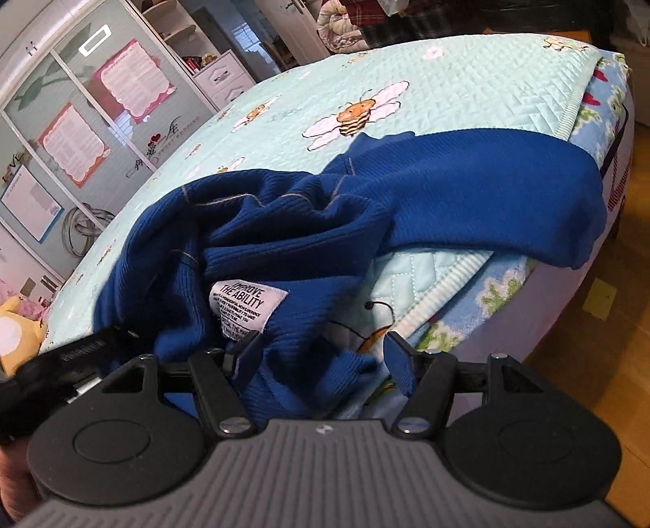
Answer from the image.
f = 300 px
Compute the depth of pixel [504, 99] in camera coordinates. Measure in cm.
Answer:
25.3 cm
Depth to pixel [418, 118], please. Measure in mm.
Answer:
313 mm
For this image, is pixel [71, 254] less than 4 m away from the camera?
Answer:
yes
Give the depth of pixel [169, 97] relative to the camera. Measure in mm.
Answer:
1895 mm
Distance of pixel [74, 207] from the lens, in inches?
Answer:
72.2 in
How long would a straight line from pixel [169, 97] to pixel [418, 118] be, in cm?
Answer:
237.2 cm
